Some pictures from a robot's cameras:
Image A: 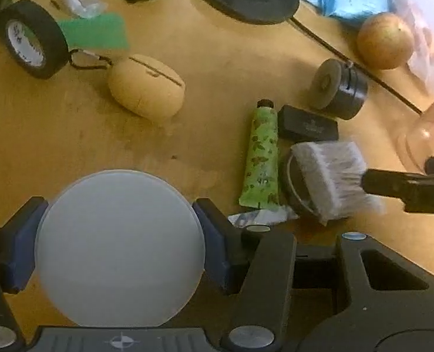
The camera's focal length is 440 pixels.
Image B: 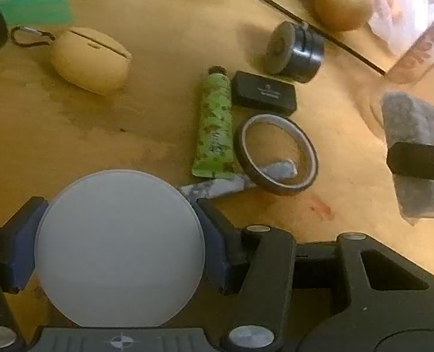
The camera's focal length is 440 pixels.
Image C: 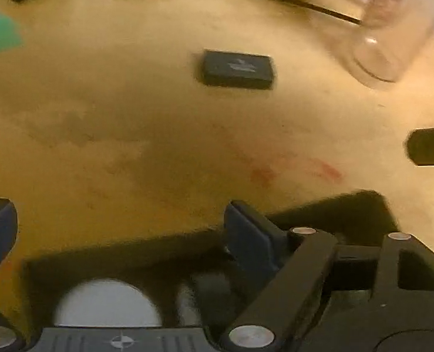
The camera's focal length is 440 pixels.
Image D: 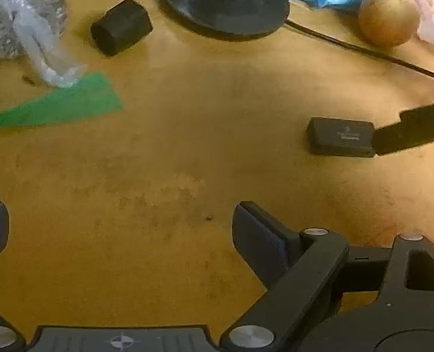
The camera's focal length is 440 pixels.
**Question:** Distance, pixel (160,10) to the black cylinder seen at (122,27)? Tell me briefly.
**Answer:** Best guess: 8.3 centimeters.

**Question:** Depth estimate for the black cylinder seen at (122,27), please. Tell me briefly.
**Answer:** Somewhere near 35.9 centimeters.

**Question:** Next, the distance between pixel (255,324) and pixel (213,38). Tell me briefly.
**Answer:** approx 38.2 centimeters

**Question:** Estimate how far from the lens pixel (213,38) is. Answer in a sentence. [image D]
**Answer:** It's about 41.8 centimeters away.

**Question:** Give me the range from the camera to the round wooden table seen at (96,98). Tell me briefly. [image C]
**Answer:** Depth: 33.7 centimeters.

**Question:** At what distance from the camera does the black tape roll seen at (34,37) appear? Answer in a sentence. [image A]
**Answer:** The camera is 31.1 centimeters from the black tape roll seen at (34,37).

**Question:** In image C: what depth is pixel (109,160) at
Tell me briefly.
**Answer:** Somewhere near 31.3 centimeters.

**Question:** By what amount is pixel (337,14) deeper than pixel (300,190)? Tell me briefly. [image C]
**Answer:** Just about 11.0 centimeters.

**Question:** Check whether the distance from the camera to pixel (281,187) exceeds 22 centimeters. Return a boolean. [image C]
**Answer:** True

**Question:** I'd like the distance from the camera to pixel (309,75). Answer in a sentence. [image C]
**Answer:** It's 41.1 centimeters away.

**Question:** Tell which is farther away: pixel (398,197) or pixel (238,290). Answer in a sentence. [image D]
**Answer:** Pixel (398,197) lies farther out.

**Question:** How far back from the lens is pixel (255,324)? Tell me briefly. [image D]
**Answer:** Roughly 7.1 centimeters.

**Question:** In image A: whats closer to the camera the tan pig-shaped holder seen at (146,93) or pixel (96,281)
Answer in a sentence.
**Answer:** It looks like pixel (96,281) is nearer.

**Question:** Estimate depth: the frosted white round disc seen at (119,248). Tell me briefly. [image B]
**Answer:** 11.6 centimeters or so.

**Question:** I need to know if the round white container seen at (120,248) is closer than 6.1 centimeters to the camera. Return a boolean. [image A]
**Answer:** False

